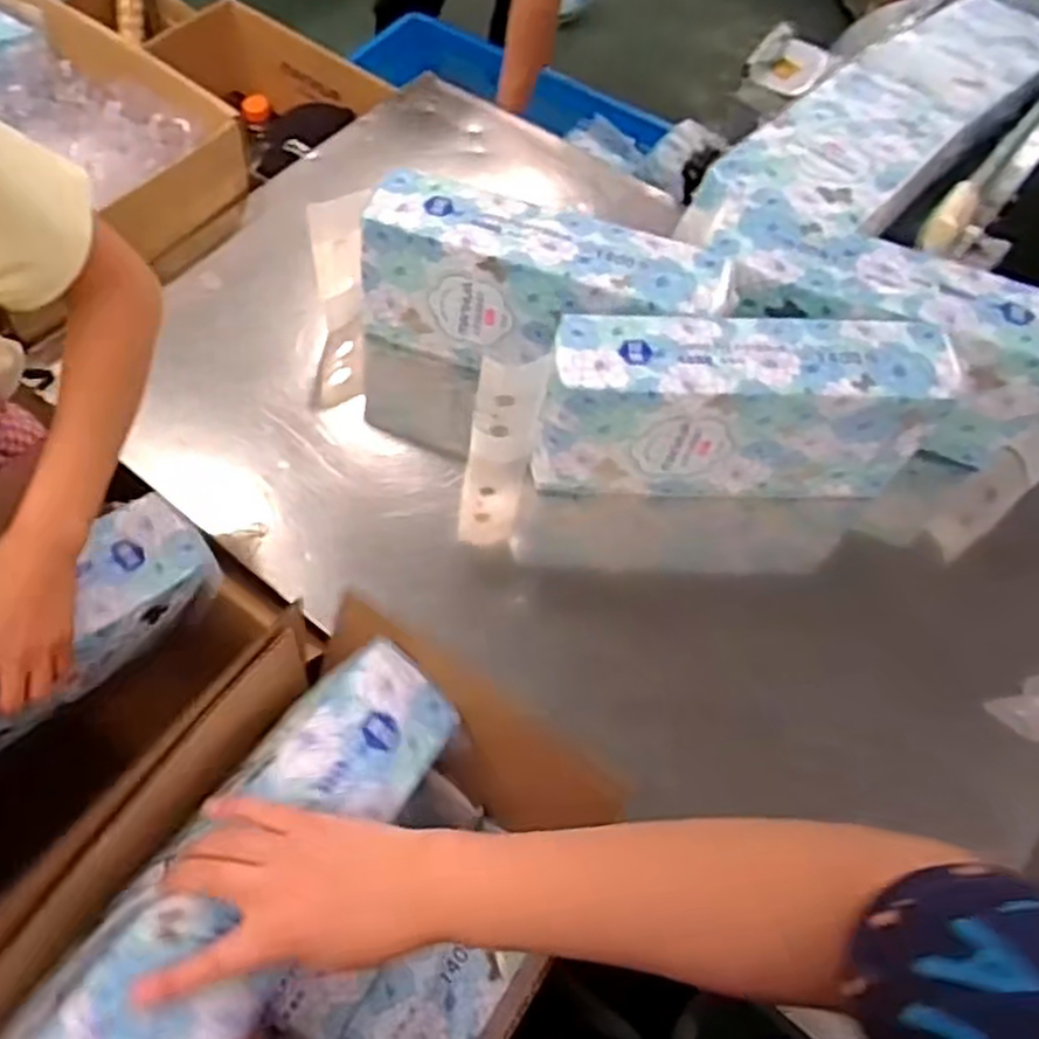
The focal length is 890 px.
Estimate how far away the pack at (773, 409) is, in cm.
85.1
